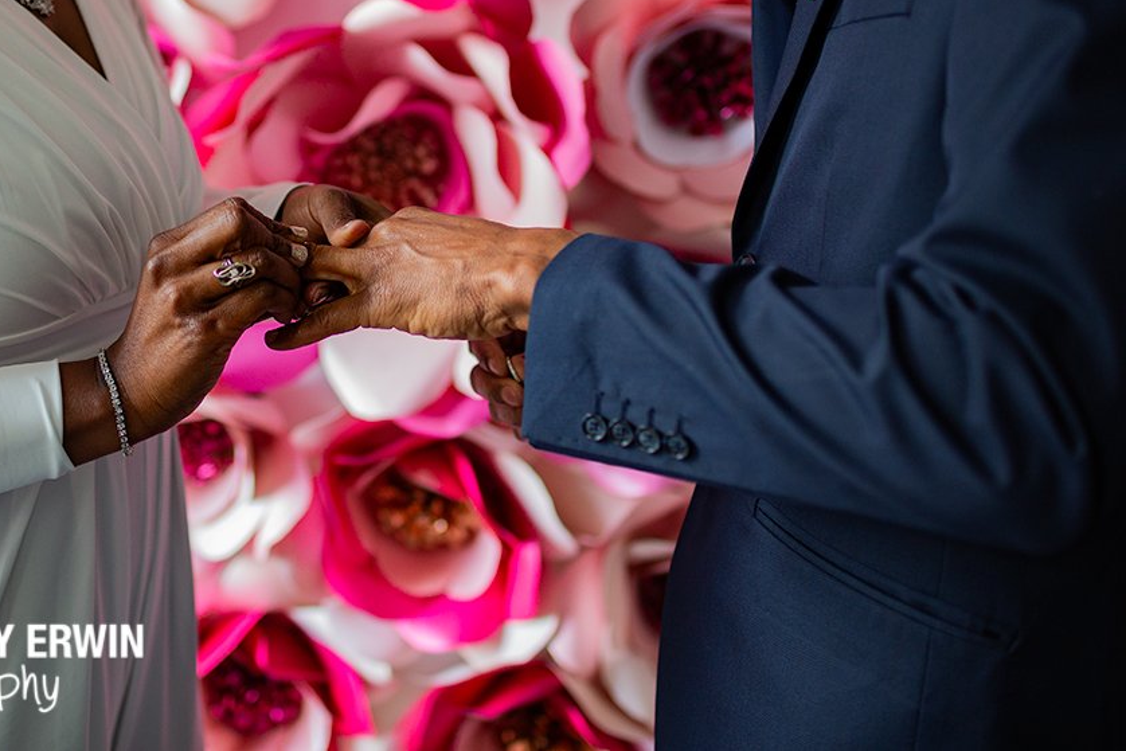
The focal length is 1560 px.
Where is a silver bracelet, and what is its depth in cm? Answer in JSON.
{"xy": [114, 399], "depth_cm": 87.5}
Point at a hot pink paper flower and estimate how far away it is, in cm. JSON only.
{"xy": [406, 135], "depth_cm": 121.7}
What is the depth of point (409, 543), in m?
1.283
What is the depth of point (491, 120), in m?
1.174
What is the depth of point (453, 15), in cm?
115.6
